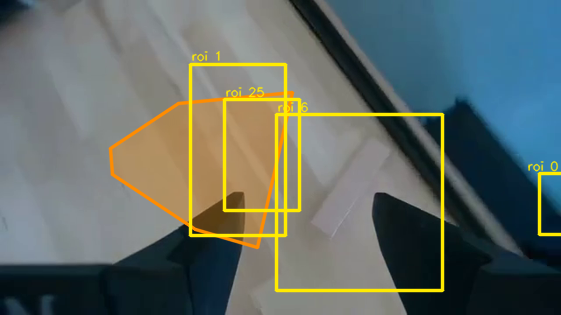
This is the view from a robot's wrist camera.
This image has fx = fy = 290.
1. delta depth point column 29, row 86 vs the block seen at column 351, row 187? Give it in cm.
about 5.5 centimeters
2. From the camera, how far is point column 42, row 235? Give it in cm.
about 36.9 centimeters
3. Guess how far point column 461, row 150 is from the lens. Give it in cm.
about 35.3 centimeters
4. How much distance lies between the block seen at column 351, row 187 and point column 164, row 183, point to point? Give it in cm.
about 23.7 centimeters
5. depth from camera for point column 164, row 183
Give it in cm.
about 36.6 centimeters
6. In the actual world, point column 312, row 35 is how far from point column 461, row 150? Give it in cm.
about 24.0 centimeters
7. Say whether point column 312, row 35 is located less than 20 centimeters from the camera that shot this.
no
